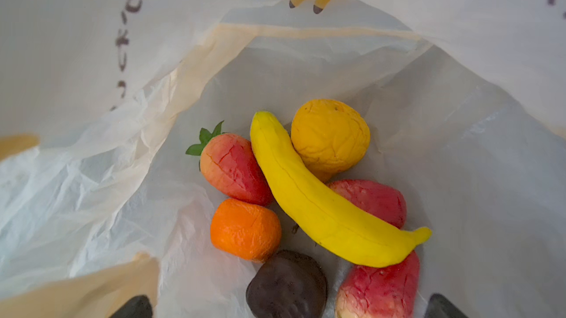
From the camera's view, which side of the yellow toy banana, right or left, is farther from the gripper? right
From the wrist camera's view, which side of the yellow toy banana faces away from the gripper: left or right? right
